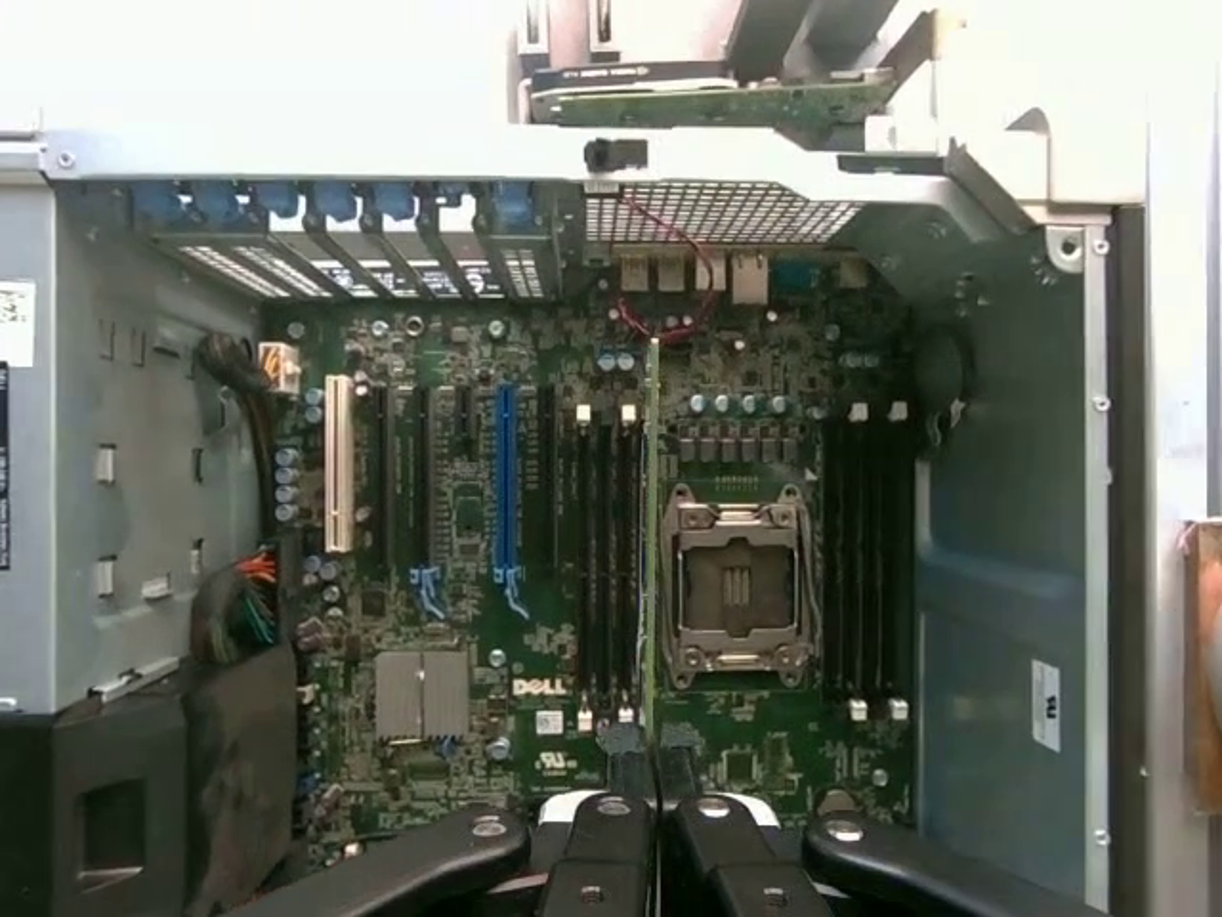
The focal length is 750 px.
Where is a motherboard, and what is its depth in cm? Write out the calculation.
Pixel: (579, 526)
Edges: (306, 581), (910, 535)
Apparent size = √((910 − 306)² + (581 − 535)²) = 606 px
Real size ≈ 30.3 cm
Distance = focal length × real size / apparent size = 750 × 30.3 / 606 = 37.5 cm
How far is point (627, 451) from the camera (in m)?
0.378
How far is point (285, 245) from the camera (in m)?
0.285
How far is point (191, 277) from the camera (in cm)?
30.7
